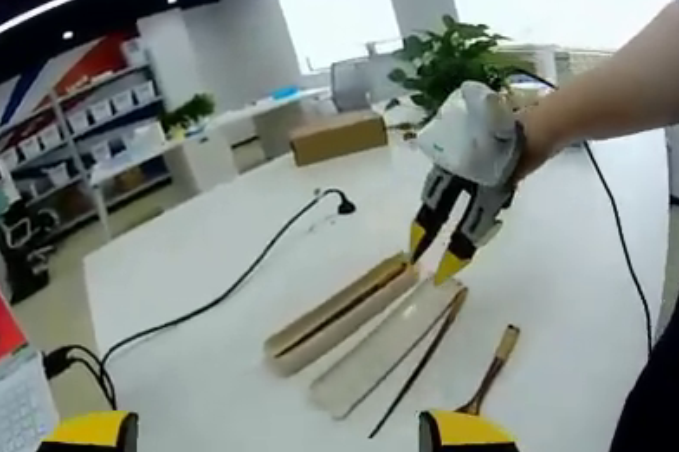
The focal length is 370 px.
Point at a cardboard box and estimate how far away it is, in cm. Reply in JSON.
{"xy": [350, 132], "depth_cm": 106.1}
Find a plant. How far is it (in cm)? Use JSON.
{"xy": [459, 54], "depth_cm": 95.3}
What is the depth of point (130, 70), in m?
4.70
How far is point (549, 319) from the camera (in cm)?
33.8
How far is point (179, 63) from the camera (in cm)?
505.8
